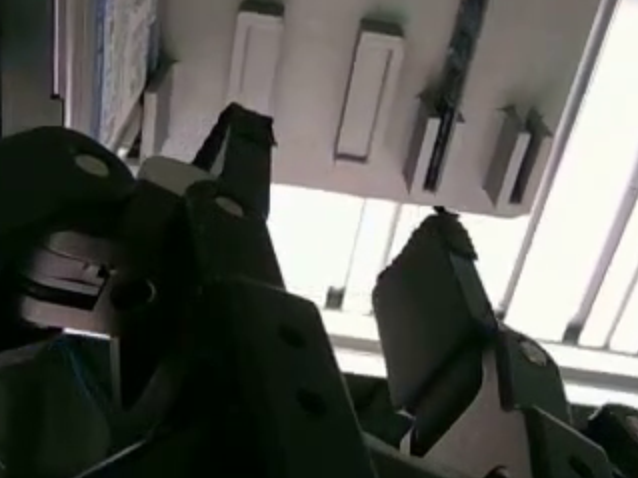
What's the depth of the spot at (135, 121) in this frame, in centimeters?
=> Roughly 27.9 cm.
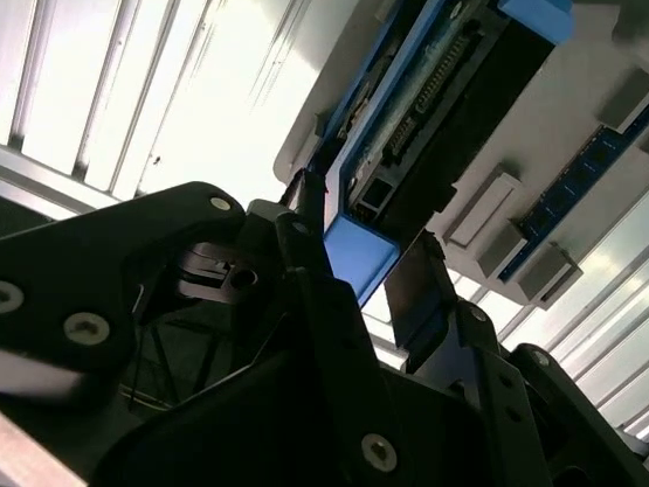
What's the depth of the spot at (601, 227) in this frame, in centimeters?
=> Roughly 29.7 cm.
